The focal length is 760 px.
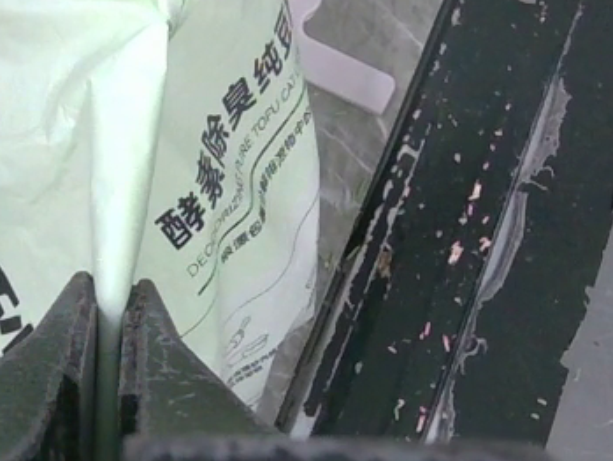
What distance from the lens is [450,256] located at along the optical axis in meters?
0.397

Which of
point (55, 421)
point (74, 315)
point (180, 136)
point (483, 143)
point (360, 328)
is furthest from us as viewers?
point (483, 143)

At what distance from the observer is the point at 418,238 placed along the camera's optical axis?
15.53 inches

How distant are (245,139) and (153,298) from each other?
0.244 ft

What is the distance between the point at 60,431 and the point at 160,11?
9.3 centimetres

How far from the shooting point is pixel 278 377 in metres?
0.366

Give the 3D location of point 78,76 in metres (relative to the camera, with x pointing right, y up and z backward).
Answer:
(-0.045, 0.030, -0.142)

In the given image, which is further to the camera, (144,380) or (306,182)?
(306,182)

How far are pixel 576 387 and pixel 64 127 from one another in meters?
0.326

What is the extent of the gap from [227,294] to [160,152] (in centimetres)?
5.9

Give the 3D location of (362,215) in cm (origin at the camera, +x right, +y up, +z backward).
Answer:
(2.6, 0.8, -39.0)

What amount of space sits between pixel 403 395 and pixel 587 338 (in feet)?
0.323

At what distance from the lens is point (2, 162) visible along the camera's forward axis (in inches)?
5.95

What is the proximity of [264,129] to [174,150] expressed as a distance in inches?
1.60

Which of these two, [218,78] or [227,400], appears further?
[218,78]

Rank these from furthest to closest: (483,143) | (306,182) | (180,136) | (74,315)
(483,143) > (306,182) > (180,136) > (74,315)

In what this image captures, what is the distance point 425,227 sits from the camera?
39.6 centimetres

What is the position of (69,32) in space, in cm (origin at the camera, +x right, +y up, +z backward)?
(-4.7, 3.9, -14.3)

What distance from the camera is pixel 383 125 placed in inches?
15.72

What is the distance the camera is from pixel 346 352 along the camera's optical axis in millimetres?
376

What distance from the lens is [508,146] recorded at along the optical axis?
415 mm

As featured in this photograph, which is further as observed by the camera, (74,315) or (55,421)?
(74,315)

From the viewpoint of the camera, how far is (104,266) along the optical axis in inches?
5.03
